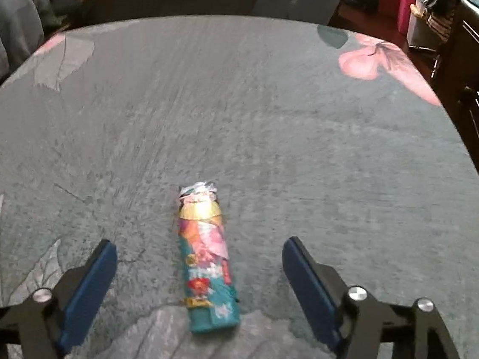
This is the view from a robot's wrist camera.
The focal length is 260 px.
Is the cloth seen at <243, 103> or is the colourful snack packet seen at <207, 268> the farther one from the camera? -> My answer is the cloth.
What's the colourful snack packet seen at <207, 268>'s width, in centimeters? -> About 2.2 centimeters.
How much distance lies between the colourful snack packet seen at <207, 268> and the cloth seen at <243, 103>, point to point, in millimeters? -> My estimate is 133 millimeters.
